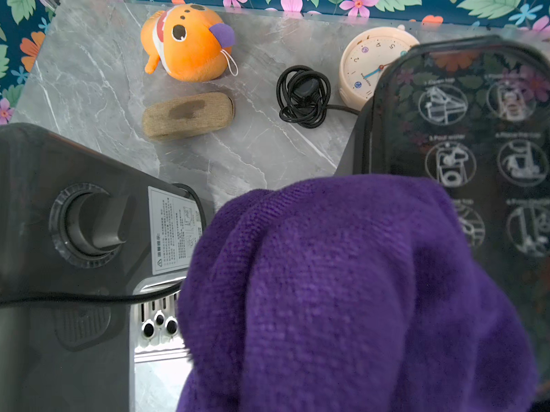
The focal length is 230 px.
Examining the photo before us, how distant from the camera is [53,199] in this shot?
0.136 m

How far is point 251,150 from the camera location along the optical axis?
40.0 centimetres

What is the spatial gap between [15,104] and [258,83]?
0.602 meters

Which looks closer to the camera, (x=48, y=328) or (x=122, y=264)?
(x=48, y=328)

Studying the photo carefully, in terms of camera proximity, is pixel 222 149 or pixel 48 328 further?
pixel 222 149

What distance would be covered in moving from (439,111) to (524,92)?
0.042 meters

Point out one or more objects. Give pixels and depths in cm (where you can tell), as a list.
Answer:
- orange fish plush (187, 43): 34.1 cm
- cloth (358, 285)

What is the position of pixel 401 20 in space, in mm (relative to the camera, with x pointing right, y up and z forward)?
(222, 305, 403)

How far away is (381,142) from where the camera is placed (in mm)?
135

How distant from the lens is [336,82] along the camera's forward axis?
400 millimetres

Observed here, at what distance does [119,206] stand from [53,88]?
1.816ft

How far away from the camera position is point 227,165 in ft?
1.318

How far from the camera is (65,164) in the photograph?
5.80 inches

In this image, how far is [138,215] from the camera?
206 millimetres

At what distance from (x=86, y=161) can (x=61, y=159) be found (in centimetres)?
1.9

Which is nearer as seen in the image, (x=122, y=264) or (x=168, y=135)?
(x=122, y=264)

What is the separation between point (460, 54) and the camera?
0.132 meters

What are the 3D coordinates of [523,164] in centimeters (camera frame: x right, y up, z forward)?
(12.3, 1.9, 11.6)
